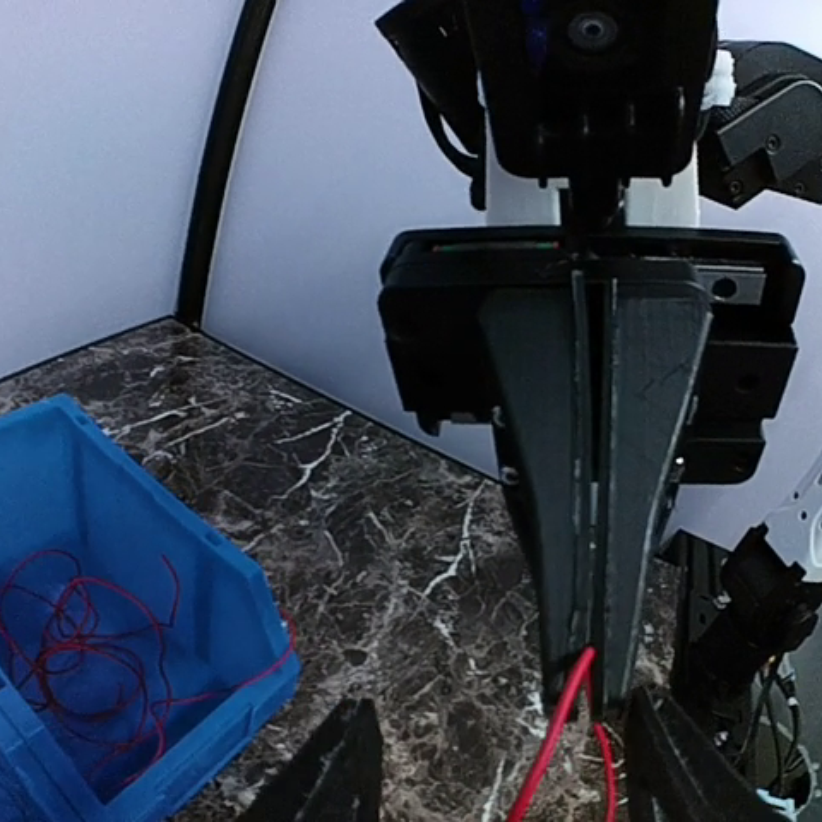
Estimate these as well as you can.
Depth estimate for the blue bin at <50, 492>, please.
About 0.333m.
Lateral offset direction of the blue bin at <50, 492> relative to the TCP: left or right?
Left.
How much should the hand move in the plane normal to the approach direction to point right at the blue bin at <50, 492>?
Left: 0.315m; down: 0.099m.
